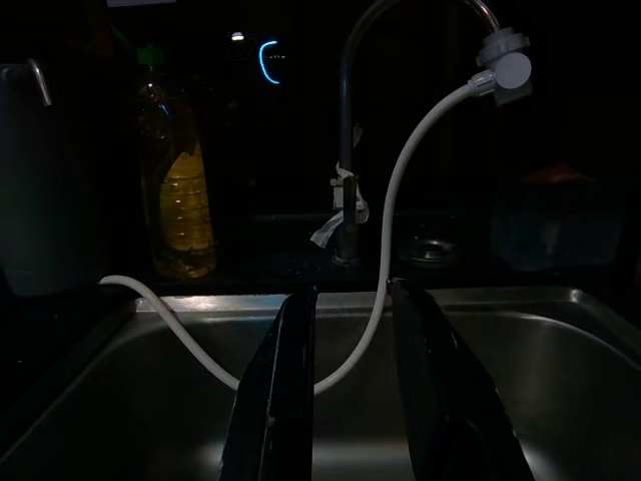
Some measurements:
**Could you estimate how far the faucet at (347, 118) is from the camera?**
Approx. 45.7 cm

**How far does the camera sit from the spot at (353, 193)?**
Approx. 44.5 cm

**Guess how far the spot at (490, 89) is from the lens.**
Approx. 35.0 cm

**Work out how far the spot at (554, 426) is from the camera's viewpoint.**
Approx. 42.9 cm

**Which one is farther, camera-wise: the spot at (558, 377) or the spot at (404, 375)?**
The spot at (558, 377)

**From where this photo was taken, how far away is the spot at (558, 355)?**
Approx. 42.5 cm

**From the camera, how far is the spot at (30, 145)?**
Approx. 40.9 cm

**Please compute the straight-line distance between the spot at (353, 193) and the faucet at (347, 118).**
Approx. 8.6 cm

